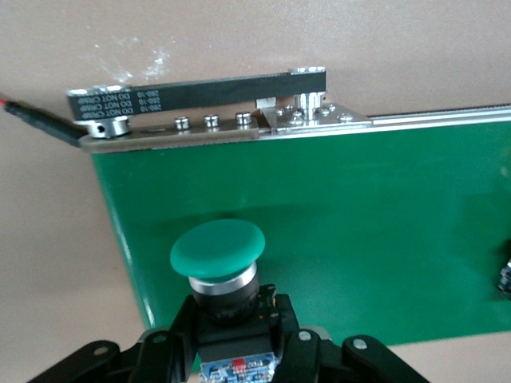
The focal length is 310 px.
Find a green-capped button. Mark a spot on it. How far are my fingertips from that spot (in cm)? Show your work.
Where the fingertips would meet: at (238, 312), depth ≈ 16.4 cm
Green-capped button: at (217, 249), depth ≈ 13.6 cm
Forward = object depth - fingertip depth = 13.6 - 16.4 = -2.8 cm
Right of the fingertips ≈ -0.7 cm
Down from the fingertips ≈ -3.8 cm
Straight-line distance = √(forward² + right² + down²) = √((-2.8)² + (-0.7)² + (-3.8)²) = 4.8 cm
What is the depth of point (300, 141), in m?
0.145
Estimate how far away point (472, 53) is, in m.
0.202
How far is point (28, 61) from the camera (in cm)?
17.9
